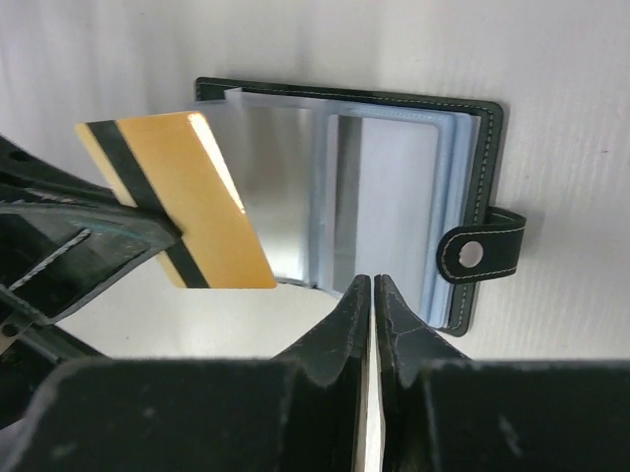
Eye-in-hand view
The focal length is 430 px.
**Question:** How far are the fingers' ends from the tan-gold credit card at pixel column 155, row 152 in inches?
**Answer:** 3.6 inches

